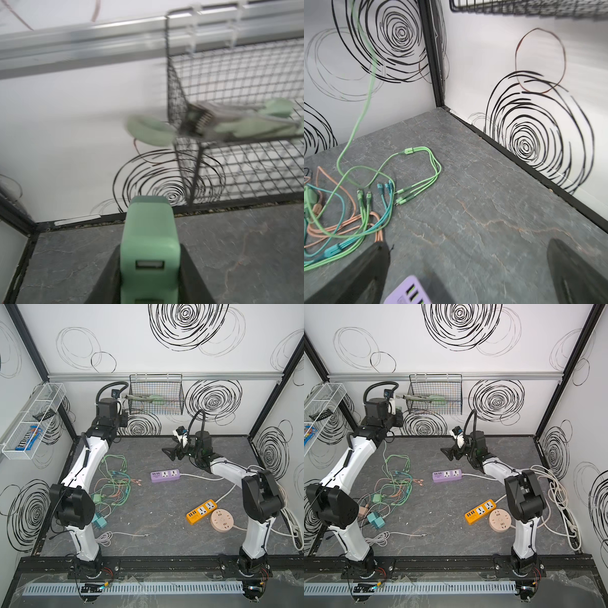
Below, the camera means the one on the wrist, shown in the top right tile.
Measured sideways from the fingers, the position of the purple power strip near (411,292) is 7.4 centimeters left.
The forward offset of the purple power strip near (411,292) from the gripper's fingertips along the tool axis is 6.4 centimeters.
